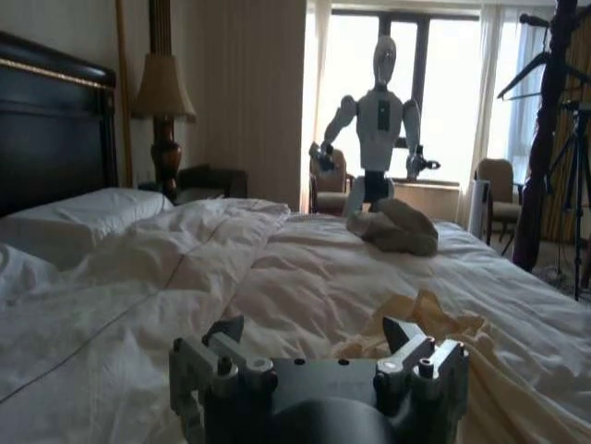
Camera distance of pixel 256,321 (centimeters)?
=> around 75.3 centimeters
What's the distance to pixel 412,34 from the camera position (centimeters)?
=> around 449.3 centimeters
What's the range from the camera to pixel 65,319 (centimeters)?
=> around 62.1 centimeters
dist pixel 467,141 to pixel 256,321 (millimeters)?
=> around 4714 millimeters
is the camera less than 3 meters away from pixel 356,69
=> no
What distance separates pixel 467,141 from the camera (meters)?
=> around 4.495 meters
